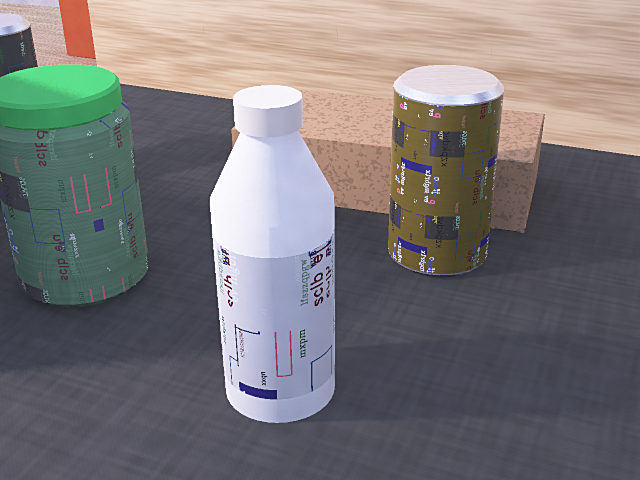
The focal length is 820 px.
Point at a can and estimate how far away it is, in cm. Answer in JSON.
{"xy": [443, 168], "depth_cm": 48.8}
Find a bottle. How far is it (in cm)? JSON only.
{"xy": [274, 263], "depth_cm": 36.6}
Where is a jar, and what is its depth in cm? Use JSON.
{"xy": [70, 185], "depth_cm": 46.0}
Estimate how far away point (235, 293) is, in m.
0.38
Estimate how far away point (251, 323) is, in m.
0.38
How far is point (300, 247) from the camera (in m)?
0.37
